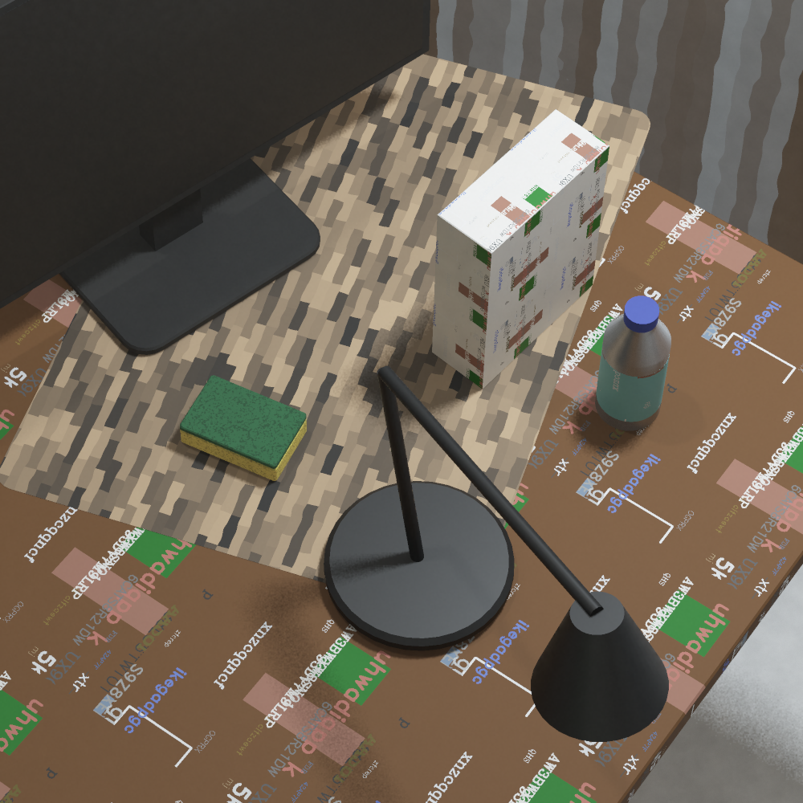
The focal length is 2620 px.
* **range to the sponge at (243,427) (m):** 2.32
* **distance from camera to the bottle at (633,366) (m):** 2.27
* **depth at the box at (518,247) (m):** 2.24
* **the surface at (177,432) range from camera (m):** 2.35
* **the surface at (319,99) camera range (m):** 2.43
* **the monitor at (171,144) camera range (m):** 2.33
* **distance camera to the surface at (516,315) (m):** 2.34
